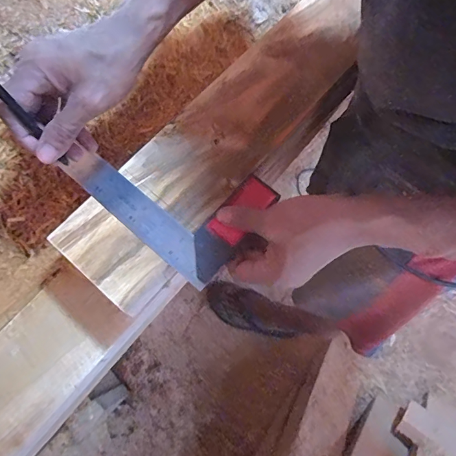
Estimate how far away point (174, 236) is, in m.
0.421
